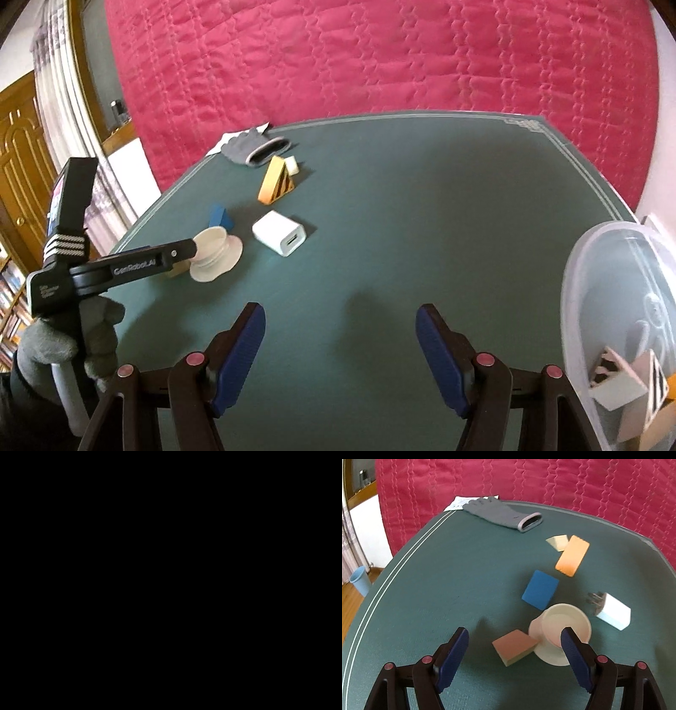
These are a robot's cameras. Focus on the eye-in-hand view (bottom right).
Depth estimate for the white charger seen at (614, 612), please. Use cm. Return JSON. -> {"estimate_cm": 14.3}
Work out how far the green table seen at (466, 568) is from the camera's viewpoint. Use cm. Return JSON. -> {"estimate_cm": 20.0}
